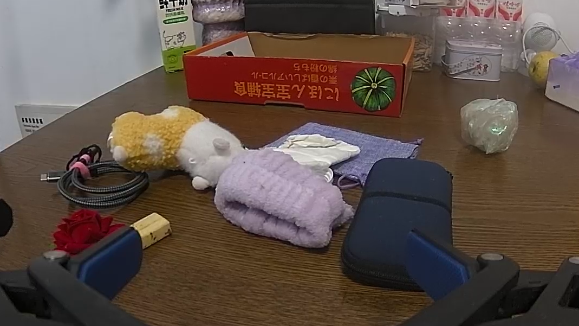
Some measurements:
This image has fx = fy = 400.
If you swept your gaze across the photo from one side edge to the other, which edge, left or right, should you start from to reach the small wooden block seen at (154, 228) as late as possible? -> right
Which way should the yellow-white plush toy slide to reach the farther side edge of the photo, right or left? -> right
